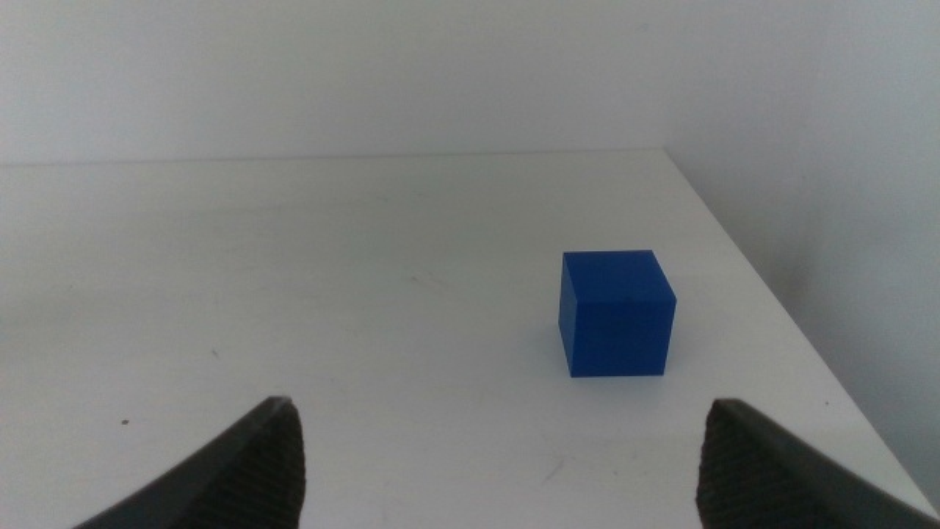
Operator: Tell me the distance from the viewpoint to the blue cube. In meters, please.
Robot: 0.341 m
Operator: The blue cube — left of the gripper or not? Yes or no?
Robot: no
